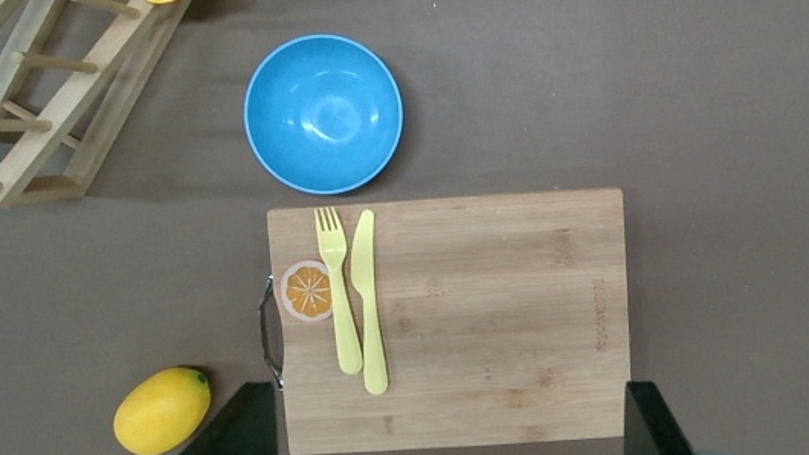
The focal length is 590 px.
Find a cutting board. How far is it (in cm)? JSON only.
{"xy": [502, 287], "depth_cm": 54.9}
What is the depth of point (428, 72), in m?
0.55
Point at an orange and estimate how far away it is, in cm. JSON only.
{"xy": [306, 287], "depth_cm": 54.7}
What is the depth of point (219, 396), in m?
0.57
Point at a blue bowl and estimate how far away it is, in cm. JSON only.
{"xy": [322, 110], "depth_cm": 53.9}
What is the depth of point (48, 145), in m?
0.48
